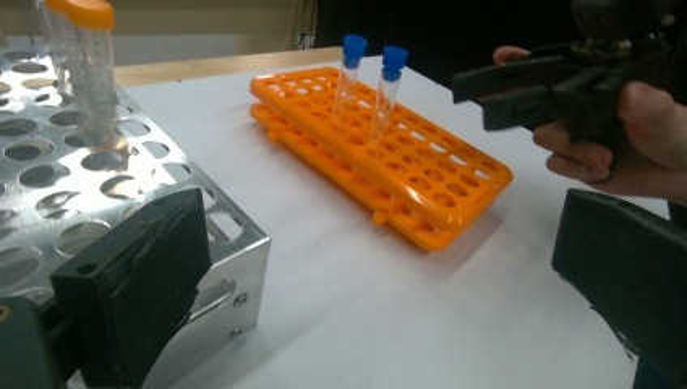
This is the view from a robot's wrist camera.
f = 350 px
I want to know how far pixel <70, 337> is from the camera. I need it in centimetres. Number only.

5.5

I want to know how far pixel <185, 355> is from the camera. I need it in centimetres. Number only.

16.6

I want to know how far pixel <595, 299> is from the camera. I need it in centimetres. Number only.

8.0

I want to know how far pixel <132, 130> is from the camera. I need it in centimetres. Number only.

20.2

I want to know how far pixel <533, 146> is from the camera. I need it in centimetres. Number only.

49.7

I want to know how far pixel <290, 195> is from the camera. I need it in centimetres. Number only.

30.2

